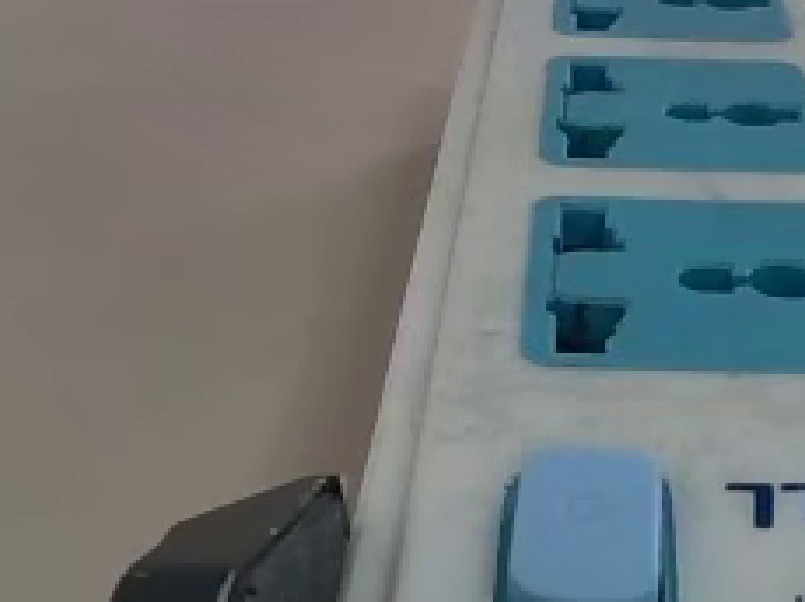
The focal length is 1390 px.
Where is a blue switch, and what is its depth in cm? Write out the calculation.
Pixel: (582, 551)
Edge pixels: (498, 549), (670, 549)
Span in the image = 670 - 498 = 172 px
Actual span: about 1.2 cm
Distance from the camera = focal length * actual span / span in the image = 1390 * 1.2 / 172 = 9.7 cm
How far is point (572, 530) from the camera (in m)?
0.096
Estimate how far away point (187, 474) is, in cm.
15.1
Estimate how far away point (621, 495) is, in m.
0.100
